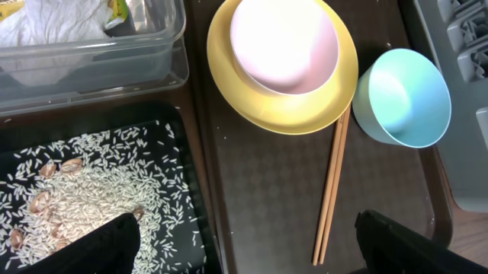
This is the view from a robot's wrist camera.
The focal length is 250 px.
### How far is the plate located at (293, 115) from the light blue bowl located at (402, 99)? Roughly is fine. Write numbers in words.
sixteen centimetres

### With the gripper opened to 20 centimetres, will the light blue bowl fit between the fingers?
yes

### What's the z-distance of the light blue bowl from the camera? Roughly is fine. Write numbers in words.
thirty-three centimetres

